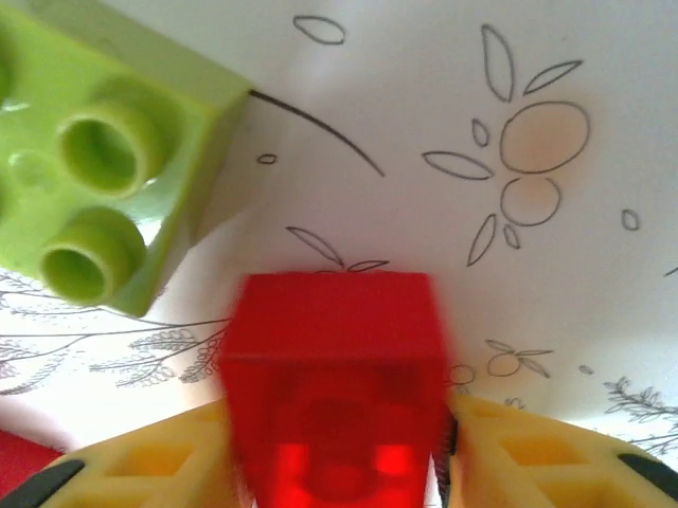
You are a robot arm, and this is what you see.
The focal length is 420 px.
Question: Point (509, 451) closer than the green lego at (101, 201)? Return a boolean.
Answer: false

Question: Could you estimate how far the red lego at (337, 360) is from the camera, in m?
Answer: 0.053 metres

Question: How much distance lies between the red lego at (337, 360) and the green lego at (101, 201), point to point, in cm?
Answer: 3.4 centimetres

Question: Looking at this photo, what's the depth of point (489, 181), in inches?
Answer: 2.5 inches

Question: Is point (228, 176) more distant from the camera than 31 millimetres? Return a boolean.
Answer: true

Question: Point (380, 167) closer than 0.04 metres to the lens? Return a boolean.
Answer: false

